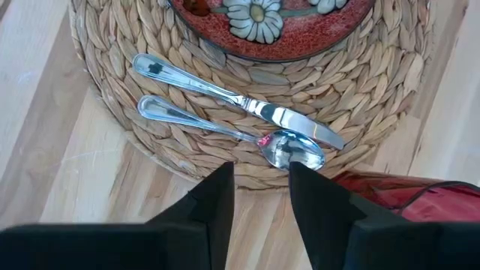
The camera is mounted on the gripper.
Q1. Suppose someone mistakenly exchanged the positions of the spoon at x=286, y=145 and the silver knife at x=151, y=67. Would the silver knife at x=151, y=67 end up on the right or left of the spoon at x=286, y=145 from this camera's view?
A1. Right.

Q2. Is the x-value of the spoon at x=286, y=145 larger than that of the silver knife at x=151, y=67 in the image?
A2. Yes.

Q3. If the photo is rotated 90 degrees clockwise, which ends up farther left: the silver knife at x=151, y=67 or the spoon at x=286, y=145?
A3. The spoon.

